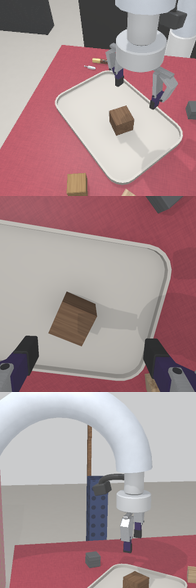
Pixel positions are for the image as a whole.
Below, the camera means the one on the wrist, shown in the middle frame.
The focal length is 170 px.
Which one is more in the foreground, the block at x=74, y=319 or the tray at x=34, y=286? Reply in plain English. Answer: The block, I think.
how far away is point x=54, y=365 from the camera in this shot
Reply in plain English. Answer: Close to 262 mm.
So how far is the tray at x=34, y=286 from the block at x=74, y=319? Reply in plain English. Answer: I get 75 mm.
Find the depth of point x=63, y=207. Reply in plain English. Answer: Looks like 206 mm.
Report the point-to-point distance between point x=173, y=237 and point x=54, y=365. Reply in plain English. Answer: Roughly 244 mm.
